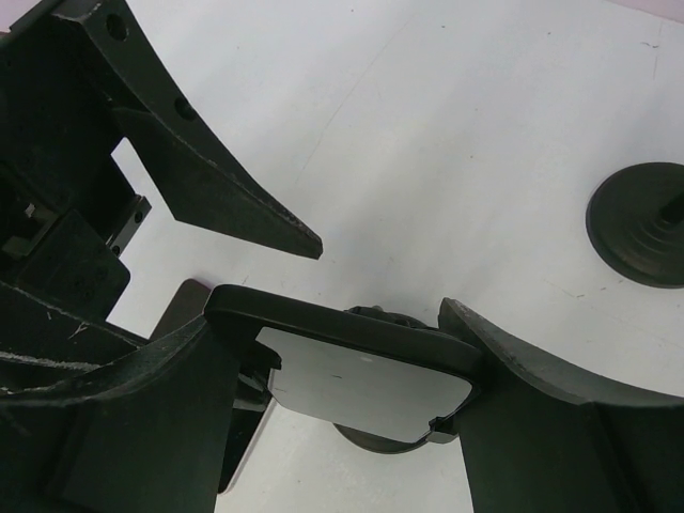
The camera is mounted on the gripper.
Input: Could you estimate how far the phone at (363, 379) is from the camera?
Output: About 11.8 centimeters.
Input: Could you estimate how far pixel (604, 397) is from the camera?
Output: About 6.3 centimeters.
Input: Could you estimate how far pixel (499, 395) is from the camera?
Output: About 9.4 centimeters.
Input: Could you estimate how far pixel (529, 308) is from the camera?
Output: About 35.2 centimeters.
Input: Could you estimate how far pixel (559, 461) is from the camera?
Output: About 6.7 centimeters.
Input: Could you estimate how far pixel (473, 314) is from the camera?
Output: About 12.3 centimeters.
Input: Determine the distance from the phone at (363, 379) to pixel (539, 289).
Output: About 28.6 centimeters.
